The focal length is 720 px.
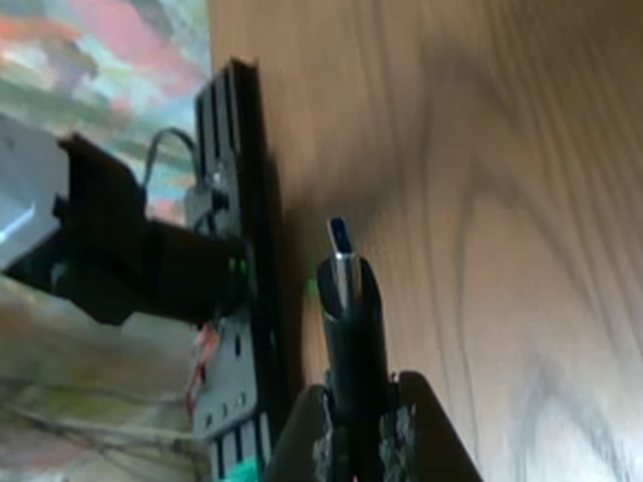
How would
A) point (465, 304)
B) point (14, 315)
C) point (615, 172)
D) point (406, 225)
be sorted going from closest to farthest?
point (615, 172)
point (465, 304)
point (406, 225)
point (14, 315)

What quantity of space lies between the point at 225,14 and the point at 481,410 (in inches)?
18.89

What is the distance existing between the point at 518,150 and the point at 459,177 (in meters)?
0.039

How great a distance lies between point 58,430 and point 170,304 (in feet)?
4.259

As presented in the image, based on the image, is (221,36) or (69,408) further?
(69,408)

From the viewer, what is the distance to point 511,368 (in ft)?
1.085

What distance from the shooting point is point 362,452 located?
0.083 meters

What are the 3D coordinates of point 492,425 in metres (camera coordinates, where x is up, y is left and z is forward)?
(-0.084, -0.078, 0.331)

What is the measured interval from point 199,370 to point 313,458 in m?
0.418

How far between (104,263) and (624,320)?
27.4 cm

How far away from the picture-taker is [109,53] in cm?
105.2

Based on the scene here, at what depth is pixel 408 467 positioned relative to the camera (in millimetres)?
73

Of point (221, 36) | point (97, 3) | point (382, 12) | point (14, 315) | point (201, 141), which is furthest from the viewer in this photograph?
point (14, 315)

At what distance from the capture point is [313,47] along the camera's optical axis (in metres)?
0.534

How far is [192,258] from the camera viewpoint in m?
0.454

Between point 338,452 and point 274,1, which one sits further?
point 274,1

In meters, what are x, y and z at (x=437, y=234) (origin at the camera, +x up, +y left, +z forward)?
(0.004, -0.063, 0.387)

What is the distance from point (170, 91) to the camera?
1.138 metres

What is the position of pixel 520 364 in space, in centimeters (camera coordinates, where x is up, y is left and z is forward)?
(-5.5, -9.1, 32.7)

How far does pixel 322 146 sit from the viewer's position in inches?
19.40

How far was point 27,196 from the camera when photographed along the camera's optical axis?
0.367 meters

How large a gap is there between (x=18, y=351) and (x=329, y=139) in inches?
52.93

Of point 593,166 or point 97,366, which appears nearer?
point 593,166
